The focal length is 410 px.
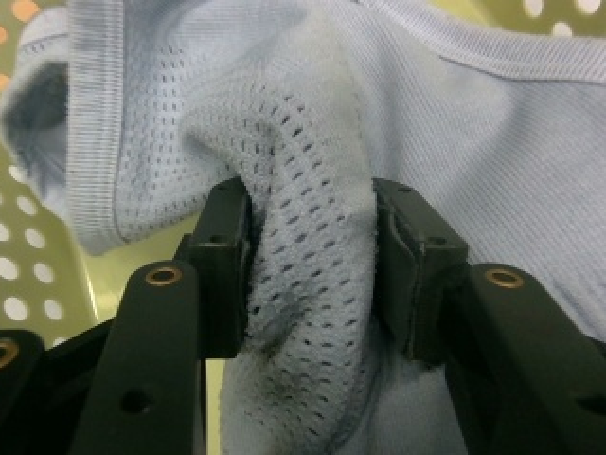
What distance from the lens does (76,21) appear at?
9.8 centimetres

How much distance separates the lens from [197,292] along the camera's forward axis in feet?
0.225

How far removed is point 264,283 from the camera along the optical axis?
0.275 feet

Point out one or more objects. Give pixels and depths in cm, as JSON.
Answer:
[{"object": "garment", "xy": [311, 169], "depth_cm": 8.6}]

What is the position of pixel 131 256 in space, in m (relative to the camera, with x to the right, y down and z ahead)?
(-0.071, 0.012, 0.167)

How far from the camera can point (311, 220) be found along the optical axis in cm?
8.5

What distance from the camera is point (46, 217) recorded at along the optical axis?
0.165m

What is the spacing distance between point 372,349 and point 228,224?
0.132 feet

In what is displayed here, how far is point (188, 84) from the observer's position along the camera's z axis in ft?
0.347

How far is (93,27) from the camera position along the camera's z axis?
0.099 m

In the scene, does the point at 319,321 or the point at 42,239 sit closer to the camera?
the point at 319,321

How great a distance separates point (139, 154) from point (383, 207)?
6.5 centimetres

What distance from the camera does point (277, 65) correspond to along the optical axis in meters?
0.090

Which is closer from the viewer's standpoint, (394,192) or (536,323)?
(536,323)

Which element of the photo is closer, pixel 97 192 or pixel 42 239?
pixel 97 192

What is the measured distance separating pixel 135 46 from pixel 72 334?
0.350 ft

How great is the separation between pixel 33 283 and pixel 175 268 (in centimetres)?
10.1

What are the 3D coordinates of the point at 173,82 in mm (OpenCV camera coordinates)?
(-34, -38, 107)
